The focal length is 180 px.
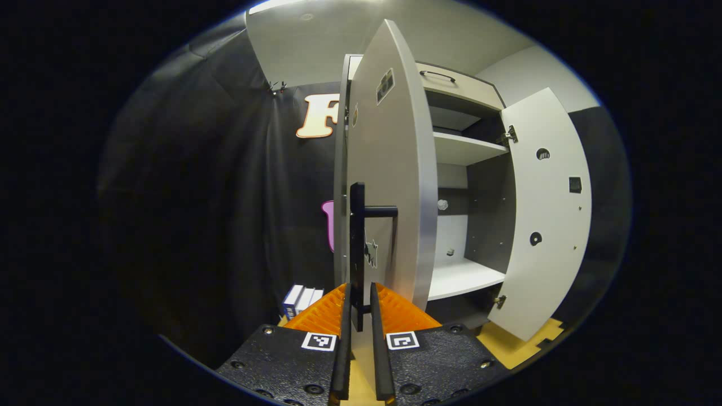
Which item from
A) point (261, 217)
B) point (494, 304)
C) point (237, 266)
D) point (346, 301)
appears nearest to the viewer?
point (346, 301)

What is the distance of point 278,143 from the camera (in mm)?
725

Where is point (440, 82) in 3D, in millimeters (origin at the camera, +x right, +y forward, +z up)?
(213, 344, 369)

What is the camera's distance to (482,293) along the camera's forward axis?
0.44m

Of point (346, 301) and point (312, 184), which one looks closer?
point (346, 301)

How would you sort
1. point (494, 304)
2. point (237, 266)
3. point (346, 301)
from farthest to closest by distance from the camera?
point (237, 266) > point (494, 304) > point (346, 301)

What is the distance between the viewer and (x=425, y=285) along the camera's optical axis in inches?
4.22

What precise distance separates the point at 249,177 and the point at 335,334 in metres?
0.75

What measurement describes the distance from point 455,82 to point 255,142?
0.79 metres

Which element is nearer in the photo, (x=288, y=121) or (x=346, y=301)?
(x=346, y=301)

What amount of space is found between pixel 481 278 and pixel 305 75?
4.397 ft

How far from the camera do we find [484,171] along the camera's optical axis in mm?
505

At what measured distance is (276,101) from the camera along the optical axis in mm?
736

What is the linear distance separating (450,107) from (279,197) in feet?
2.44

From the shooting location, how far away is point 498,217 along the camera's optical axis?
43.4 cm

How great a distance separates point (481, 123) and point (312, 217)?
2.534 feet

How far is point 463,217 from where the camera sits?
61.9cm

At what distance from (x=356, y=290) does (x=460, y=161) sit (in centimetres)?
60.6

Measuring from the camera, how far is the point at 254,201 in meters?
0.66

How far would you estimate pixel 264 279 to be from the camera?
692mm

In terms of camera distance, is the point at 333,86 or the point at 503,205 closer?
the point at 503,205

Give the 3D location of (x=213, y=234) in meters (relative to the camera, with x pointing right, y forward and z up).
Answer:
(-0.466, 0.419, -0.111)

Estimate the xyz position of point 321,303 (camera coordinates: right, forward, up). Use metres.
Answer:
(-0.026, 0.101, -0.076)
